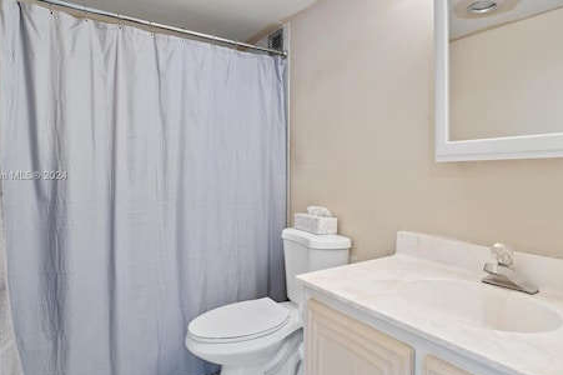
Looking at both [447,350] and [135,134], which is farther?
[135,134]

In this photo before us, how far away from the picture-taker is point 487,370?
0.67 m

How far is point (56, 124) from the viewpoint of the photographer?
170 centimetres

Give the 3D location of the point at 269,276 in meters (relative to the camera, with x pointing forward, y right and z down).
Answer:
(2.24, -0.07, 0.56)

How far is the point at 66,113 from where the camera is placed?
1.71 meters

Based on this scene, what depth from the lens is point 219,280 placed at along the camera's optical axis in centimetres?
209

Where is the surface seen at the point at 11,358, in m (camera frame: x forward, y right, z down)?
(1.21, -0.86, 0.55)

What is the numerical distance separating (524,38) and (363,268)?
93 cm

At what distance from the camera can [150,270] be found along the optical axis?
6.24 feet

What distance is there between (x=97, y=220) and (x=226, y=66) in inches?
42.9

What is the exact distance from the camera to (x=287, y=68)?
2211mm

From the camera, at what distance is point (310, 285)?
1.12 meters

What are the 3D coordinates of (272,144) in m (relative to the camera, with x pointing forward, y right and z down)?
(2.22, -0.05, -0.28)

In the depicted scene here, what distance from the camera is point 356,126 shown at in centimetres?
168

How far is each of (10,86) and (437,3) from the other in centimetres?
181

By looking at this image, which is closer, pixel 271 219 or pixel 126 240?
pixel 126 240

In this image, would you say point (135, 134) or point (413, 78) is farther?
point (135, 134)

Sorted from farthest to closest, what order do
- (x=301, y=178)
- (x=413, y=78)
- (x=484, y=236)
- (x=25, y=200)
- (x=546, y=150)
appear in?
(x=301, y=178) > (x=25, y=200) > (x=413, y=78) > (x=484, y=236) > (x=546, y=150)

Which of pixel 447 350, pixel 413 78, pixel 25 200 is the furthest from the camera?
pixel 25 200

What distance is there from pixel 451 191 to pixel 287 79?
1.33 meters

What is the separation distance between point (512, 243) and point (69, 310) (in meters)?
1.88

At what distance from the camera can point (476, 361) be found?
2.25 feet

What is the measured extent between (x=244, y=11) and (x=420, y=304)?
6.12 feet
